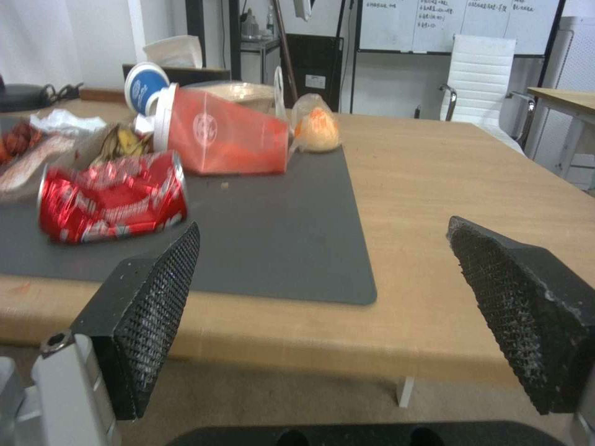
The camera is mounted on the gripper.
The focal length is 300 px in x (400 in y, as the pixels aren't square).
Query: For this photo, is the spot at pixel 426,83 or the spot at pixel 391,18 closer to the camera?
Result: spot at pixel 391,18
Query: quick check: the spot at pixel 24,189 or the spot at pixel 380,75 closer to cam?
Result: spot at pixel 24,189
Query: Distance of the spot at pixel 404,313 from the lens? Use mm. Digits only.
Result: 241
Query: I'd like the distance from the camera to the spot at pixel 418,309. Use mm. Digits only.
Result: 246
